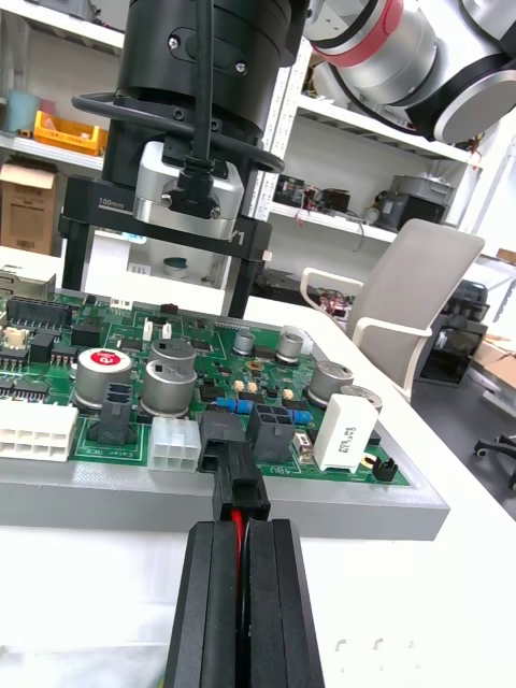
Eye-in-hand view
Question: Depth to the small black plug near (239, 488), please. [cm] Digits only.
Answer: 11.0

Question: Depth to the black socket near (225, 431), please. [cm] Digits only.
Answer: 13.1

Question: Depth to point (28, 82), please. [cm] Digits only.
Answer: 221.5

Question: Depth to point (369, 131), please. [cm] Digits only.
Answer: 245.1

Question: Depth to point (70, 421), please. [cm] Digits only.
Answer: 12.0

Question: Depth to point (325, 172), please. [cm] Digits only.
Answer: 272.3

